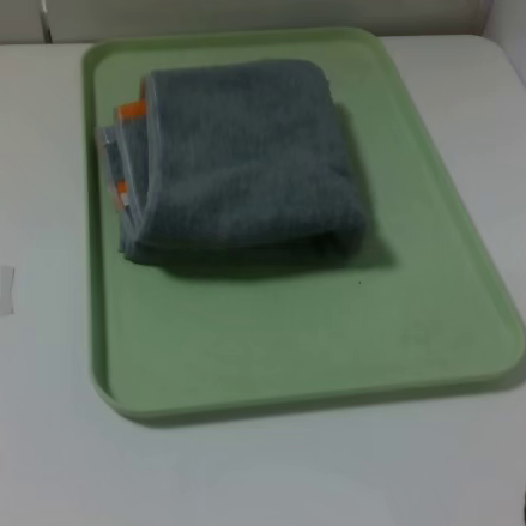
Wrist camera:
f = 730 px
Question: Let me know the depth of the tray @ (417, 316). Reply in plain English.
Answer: The tray @ (417, 316) lies at roughly 0.463 meters from the camera.

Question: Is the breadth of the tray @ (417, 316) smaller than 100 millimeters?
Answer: No

